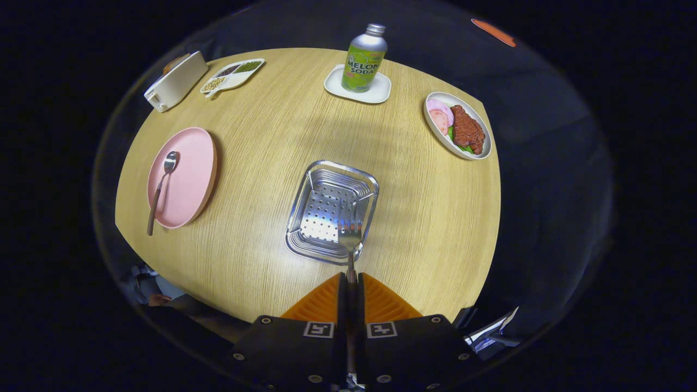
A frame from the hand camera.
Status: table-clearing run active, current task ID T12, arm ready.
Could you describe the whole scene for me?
A gripper with orange fingers reaches over a light wooden table with a shiny metal tray in the middle. Around the tray are a pink plate, a green bottle on a white dish, a bowl of food and a few white containers. The area beyond the table is dark.
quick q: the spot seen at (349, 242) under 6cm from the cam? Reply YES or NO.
NO
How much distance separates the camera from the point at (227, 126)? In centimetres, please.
Around 25.1cm
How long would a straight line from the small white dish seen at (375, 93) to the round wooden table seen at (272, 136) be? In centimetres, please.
Around 23.1cm
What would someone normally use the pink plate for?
Serving food
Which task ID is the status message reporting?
T12
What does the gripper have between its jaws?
A metal utensil
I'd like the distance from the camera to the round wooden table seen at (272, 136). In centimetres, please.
Around 26.5cm
